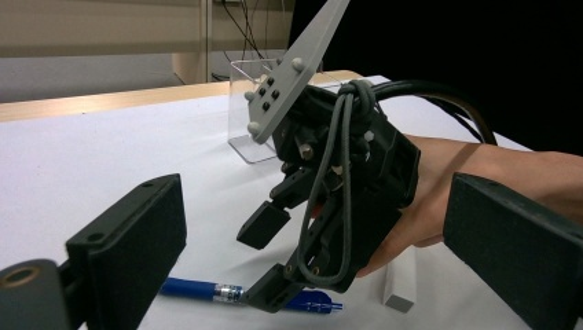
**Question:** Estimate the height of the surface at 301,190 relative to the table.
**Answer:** 3.1 inches.

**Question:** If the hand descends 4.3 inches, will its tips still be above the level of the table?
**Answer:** Yes.

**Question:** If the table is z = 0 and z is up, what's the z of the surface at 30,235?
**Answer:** 0.0 inches.

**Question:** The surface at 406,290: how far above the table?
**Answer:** 0.8 inches.

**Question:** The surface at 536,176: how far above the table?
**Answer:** 5.2 inches.

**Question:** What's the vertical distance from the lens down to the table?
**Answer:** 8.4 inches.

